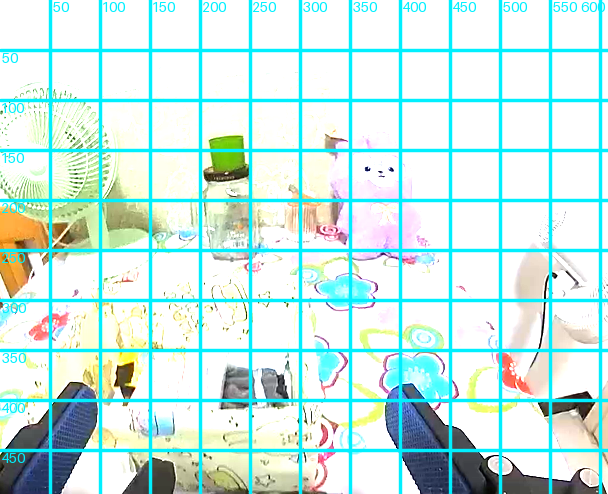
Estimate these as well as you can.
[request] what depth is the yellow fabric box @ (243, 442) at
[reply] Its depth is about 7.4 inches.
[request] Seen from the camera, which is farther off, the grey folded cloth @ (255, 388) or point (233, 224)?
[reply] Point (233, 224) is the farther one.
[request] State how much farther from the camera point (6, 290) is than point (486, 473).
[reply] It's 24.3 inches farther away.
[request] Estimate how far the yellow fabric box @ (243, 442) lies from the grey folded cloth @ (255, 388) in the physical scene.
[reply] Approximately 3.2 inches.
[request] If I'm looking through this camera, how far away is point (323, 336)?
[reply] Estimated at 15.5 inches.
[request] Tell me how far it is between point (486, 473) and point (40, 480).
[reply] Approximately 4.1 inches.
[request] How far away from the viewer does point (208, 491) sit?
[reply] 8.4 inches.
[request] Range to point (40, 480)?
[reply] 2.2 inches from the camera.
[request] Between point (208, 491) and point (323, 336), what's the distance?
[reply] Around 8.4 inches, point to point.
